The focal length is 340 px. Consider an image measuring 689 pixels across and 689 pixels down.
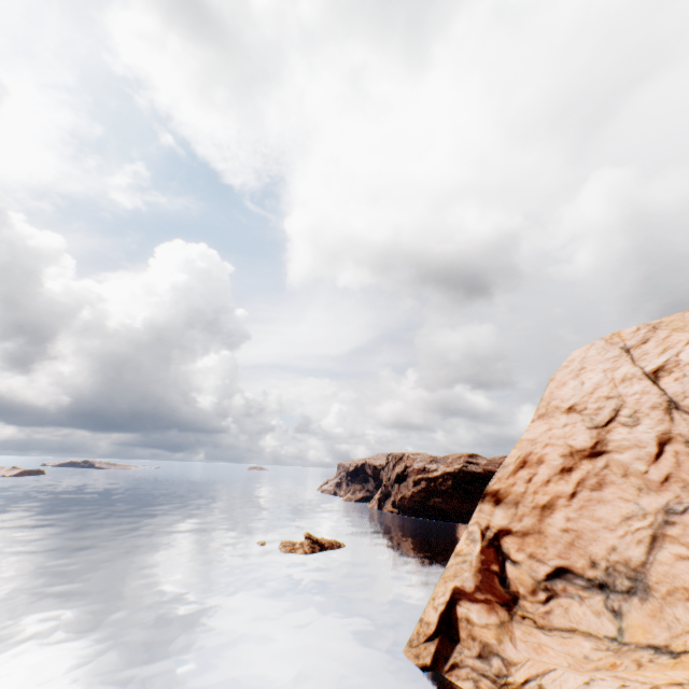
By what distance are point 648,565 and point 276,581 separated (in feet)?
111

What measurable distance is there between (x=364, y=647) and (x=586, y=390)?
3035 centimetres

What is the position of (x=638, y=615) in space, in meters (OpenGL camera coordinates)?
(18.92, -17.40, -22.14)

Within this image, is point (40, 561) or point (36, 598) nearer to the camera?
point (36, 598)

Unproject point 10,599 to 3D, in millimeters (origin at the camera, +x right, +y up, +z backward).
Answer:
(-30201, -23003, -31125)

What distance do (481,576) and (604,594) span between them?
8.17m

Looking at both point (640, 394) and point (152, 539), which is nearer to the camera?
point (640, 394)

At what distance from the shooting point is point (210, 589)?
3534cm

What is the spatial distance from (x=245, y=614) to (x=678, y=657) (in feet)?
98.6

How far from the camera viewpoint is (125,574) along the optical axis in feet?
126

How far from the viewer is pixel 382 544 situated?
57250mm

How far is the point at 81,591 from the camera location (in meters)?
33.4

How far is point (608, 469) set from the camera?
28766 millimetres

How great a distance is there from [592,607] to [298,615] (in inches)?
913

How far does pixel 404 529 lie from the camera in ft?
231

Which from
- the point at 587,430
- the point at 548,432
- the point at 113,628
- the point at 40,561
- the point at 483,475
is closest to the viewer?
the point at 113,628

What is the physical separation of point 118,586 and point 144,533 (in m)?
25.2

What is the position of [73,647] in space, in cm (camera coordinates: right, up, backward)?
(-1896, -2122, -2412)

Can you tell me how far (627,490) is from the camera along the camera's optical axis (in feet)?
87.9

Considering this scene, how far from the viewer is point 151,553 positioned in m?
46.2

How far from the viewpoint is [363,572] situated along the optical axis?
141 ft

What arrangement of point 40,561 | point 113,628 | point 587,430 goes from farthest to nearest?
point 40,561 > point 587,430 > point 113,628

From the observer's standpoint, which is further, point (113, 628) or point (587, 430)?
point (587, 430)
